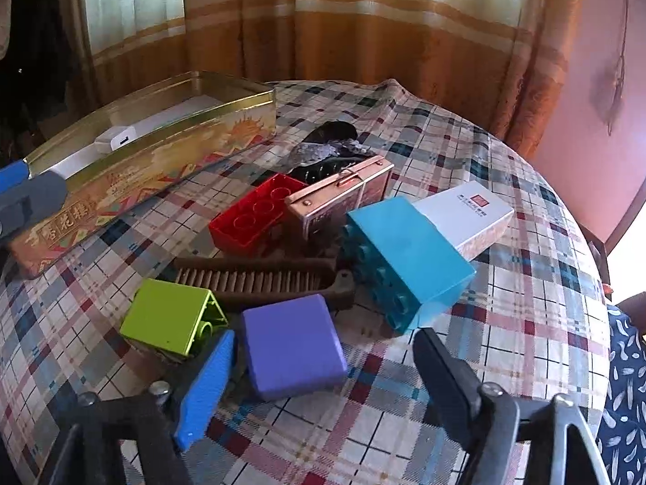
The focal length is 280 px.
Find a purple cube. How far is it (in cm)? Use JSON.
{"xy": [291, 340], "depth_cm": 11.1}
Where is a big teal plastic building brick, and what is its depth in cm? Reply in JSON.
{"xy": [412, 270], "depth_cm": 12.0}
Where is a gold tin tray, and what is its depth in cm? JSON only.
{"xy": [104, 188], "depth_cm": 15.6}
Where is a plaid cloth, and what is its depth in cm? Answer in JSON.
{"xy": [359, 457], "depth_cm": 9.0}
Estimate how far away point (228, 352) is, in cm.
10.0
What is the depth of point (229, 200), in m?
0.20
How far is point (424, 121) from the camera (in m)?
0.29
